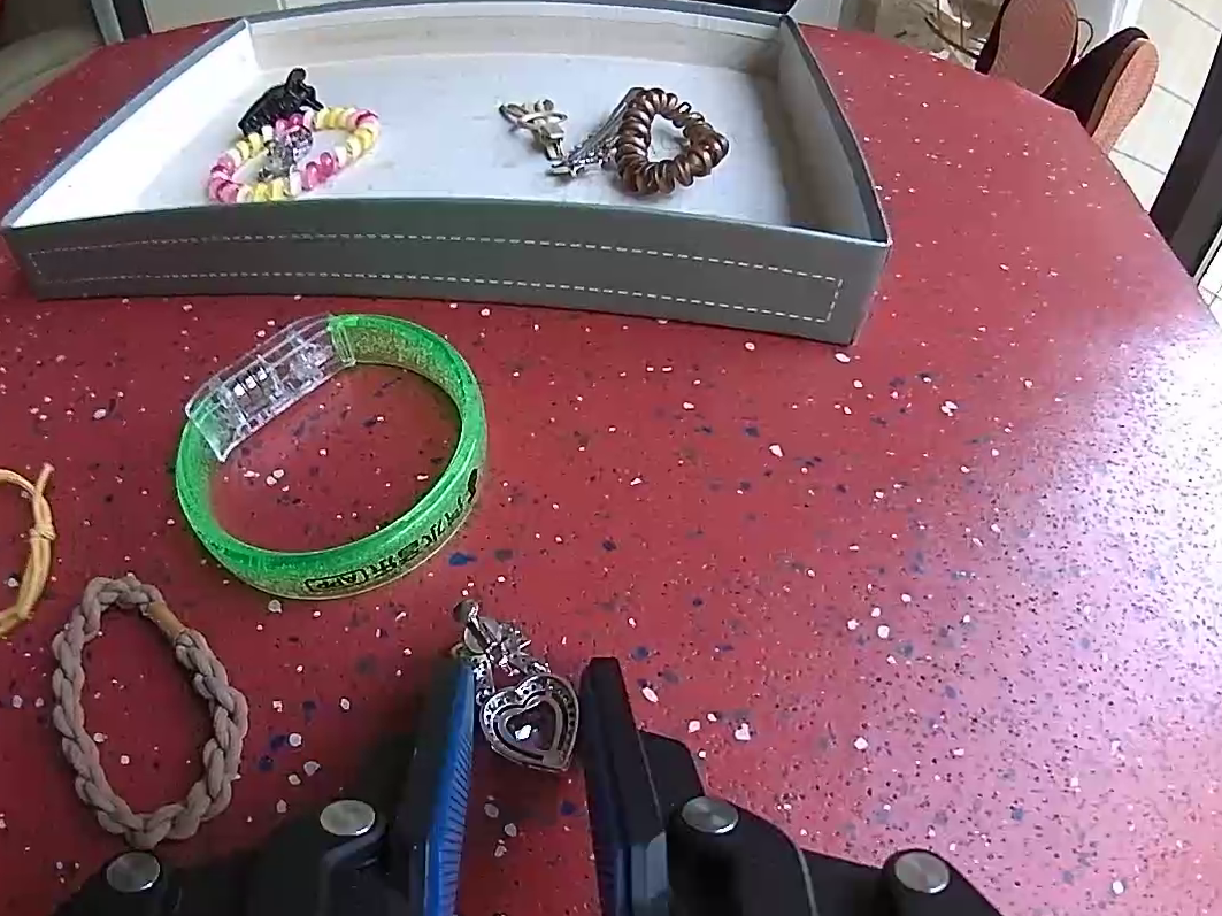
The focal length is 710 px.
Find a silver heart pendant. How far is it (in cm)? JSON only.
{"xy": [530, 718], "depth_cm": 12.6}
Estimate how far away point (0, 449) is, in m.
0.18
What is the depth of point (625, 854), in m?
0.07
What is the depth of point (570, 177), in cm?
22.6
